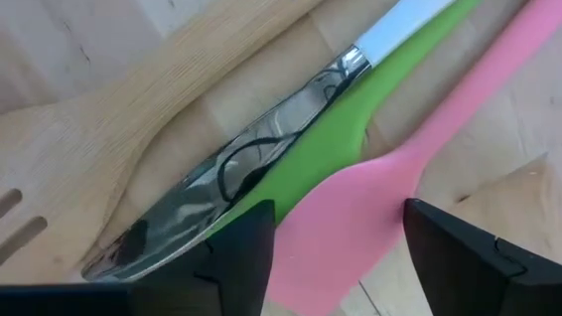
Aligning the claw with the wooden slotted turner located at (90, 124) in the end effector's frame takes 8.4 centimetres left and 3.0 centimetres up.
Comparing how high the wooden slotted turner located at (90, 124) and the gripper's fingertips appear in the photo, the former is higher.
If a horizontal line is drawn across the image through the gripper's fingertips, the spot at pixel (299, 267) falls below it.
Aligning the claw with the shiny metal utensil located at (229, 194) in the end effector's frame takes 3.8 centimetres left and 1.1 centimetres up.
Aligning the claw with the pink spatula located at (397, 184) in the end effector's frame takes 1.5 centimetres right and 1.3 centimetres up.
